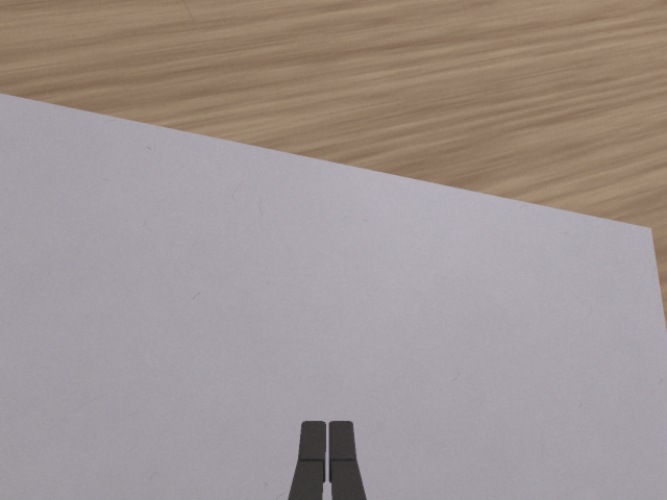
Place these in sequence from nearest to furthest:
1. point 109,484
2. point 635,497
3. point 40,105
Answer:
point 109,484, point 635,497, point 40,105

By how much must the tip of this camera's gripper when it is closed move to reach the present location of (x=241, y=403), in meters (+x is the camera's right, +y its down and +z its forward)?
(-0.041, 0.015, 0.075)

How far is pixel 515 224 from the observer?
0.281m

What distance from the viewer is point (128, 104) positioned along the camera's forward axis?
280 millimetres

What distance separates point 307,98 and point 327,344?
6.14 inches

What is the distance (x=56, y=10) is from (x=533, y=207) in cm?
32.0

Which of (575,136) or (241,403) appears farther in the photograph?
(575,136)

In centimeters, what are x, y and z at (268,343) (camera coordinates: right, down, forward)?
(-3.2, 4.5, 23.3)

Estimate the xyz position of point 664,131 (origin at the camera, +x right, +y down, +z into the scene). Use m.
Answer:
(0.229, -0.082, 0.332)

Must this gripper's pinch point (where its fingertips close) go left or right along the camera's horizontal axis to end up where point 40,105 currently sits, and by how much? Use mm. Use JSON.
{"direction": "left", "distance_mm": 164}

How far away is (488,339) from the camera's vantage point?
250mm

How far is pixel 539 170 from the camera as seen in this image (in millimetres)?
302

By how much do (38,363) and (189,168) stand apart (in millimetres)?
121

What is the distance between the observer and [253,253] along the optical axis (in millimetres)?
251

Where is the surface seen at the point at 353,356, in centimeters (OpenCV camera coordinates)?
(1.0, 5.3, 23.6)

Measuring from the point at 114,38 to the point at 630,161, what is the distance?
0.341 meters

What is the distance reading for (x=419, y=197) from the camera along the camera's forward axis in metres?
0.280

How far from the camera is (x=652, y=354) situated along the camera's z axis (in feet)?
0.851

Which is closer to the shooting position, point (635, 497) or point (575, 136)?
point (635, 497)

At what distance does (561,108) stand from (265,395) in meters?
0.270

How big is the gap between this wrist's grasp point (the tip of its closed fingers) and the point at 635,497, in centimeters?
17.8

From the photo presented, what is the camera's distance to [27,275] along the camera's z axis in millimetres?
231

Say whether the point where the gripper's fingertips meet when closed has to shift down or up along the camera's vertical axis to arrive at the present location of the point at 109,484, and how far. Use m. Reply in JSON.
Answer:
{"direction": "down", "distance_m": 0.043}

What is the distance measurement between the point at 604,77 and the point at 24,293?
390 mm

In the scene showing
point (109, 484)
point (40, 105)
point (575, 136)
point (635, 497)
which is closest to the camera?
point (109, 484)

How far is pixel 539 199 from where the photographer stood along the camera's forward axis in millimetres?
293
